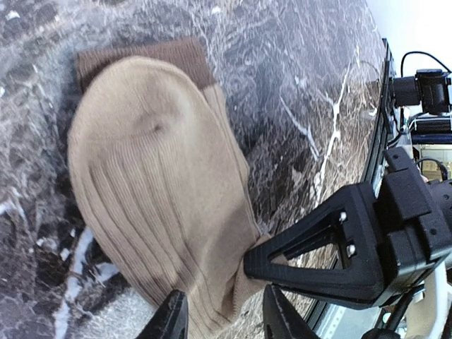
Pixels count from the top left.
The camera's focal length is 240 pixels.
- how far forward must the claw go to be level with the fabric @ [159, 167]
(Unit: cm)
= 3.0
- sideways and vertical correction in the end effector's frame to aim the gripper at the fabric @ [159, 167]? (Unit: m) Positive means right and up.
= [-0.028, 0.045]
